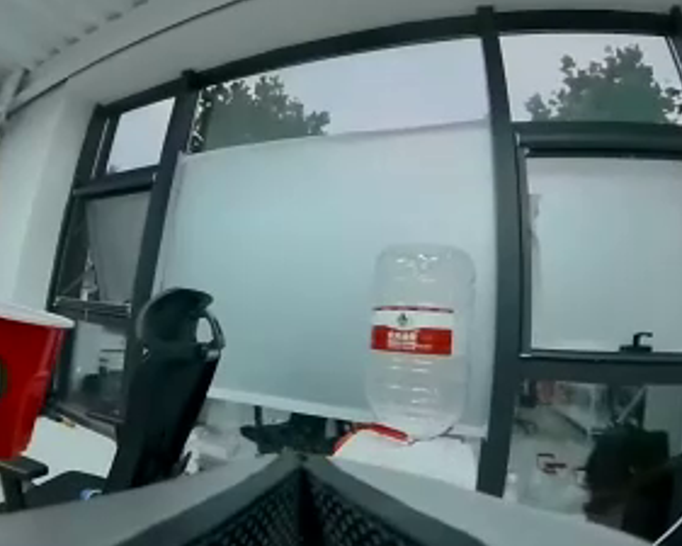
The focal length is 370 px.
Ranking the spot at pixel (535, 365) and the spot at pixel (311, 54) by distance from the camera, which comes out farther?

spot at pixel (311, 54)

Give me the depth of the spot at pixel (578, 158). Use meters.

1.19

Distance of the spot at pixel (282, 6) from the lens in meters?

1.44

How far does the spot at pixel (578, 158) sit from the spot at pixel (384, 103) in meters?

0.79

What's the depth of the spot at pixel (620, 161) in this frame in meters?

1.14

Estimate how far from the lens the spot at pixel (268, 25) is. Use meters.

1.54

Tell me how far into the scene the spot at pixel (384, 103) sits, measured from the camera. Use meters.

1.49

